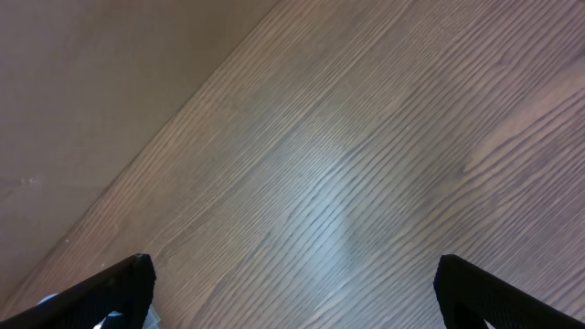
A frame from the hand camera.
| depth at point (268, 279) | 42.6 cm |
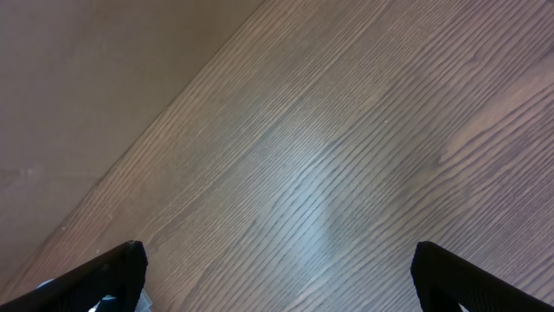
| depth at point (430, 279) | 8.4 cm |
